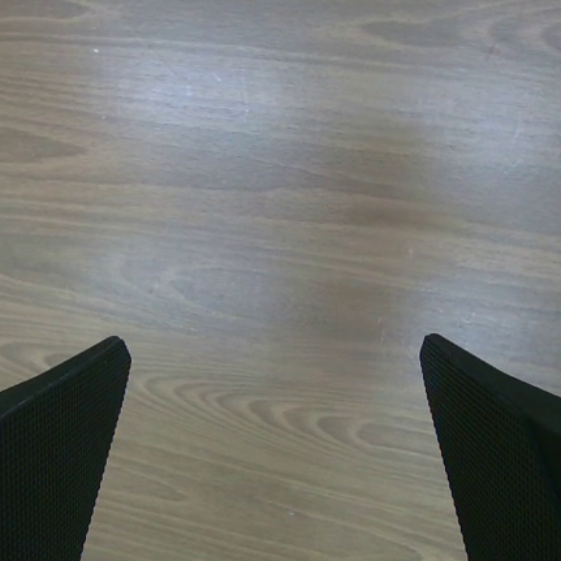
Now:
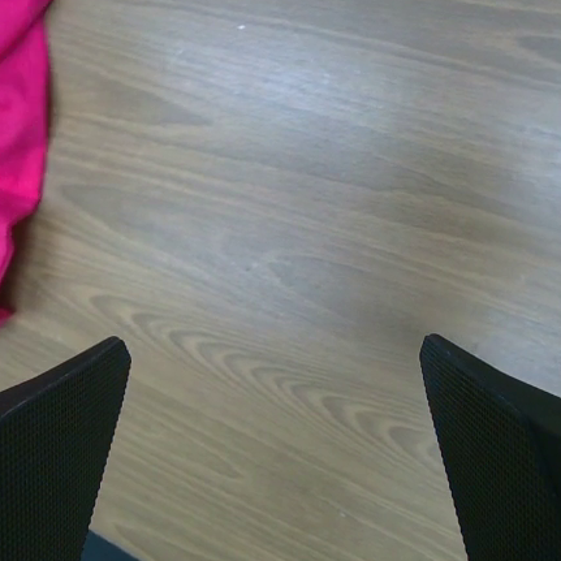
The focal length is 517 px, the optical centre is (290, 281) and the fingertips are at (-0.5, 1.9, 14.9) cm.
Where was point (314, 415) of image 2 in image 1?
[244, 422]
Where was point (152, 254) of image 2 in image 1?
[54, 293]
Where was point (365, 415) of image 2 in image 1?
[292, 412]
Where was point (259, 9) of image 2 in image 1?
[110, 30]
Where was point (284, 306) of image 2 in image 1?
[193, 321]
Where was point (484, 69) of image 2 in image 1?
[336, 59]
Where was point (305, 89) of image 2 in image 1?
[170, 103]
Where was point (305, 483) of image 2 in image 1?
[249, 490]
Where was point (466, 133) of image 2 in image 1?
[333, 123]
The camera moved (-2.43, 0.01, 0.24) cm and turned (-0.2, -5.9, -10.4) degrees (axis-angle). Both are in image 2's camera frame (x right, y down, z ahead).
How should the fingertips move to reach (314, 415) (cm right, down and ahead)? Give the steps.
Match in image 1: (244, 422)
Lens distortion: small
Without the rotation = (244, 422) rotated by (0.2, 5.9, 10.4) degrees = (273, 413)
Parallax in x = 273 - 314 = -41 px
Pixels from centre = 273 - 290 = -17 px
Depth = (focal length * move right - pixels from centre * move ahead) / parallax = (517 * (-2.43) - (-17) * 0.24) / (-41) = (-1256.31 - (-4.08)) / (-41) = -1252.23 / (-41) = 30.5 cm
Right of the camera = (x - centre x) * depth / focal length = (314 - 290) * 30.5 / 517 = 1.4 cm
Down from the camera = (y - centre y) * depth / focal length = (415 - 281) * 30.5 / 517 = 7.9 cm
Offset = (right, down, depth) - fingertips = (1.4, 7.9, 30.5) - (-0.5, 1.9, 14.9) = (1.9, 6.0, 15.6) cm
If I closed now, would that point be between the fingertips? no
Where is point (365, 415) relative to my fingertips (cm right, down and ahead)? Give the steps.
Match in image 1: (292, 412)
Lens distortion: small
Without the rotation = (292, 412) rotated by (0.2, 5.9, 10.4) degrees = (321, 414)
Parallax in x = 321 - 365 = -44 px
Pixels from centre = 321 - 290 = 31 px
Depth = (focal length * move right - pixels from centre * move ahead) / parallax = (517 * (-2.43) - 31 * 0.24) / (-44) = (-1256.31 - 7.44) / (-44) = -1263.75 / (-44) = 28.7 cm
Right of the camera = (x - centre x) * depth / focal length = (365 - 290) * 28.7 / 517 = 4.2 cm
Down from the camera = (y - centre y) * depth / focal length = (415 - 281) * 28.7 / 517 = 7.4 cm
Offset = (right, down, depth) - fingertips = (4.2, 7.4, 28.7) - (-0.5, 1.9, 14.9) = (4.7, 5.5, 13.8) cm
If I closed now, would that point be between the fingertips? no
